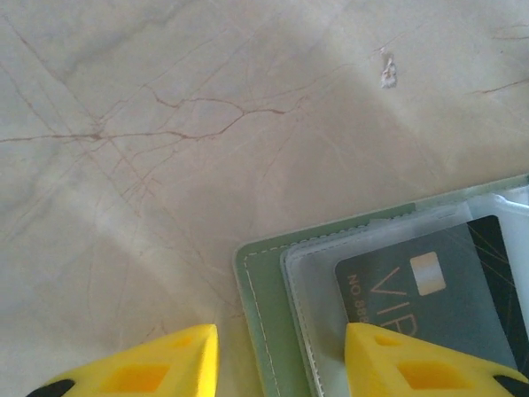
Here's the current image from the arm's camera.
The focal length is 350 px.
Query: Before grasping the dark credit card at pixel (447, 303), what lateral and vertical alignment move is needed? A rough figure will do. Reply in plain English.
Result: I'd say 2 inches right and 0 inches up.
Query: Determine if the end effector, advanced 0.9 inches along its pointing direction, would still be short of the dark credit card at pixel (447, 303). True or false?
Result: false
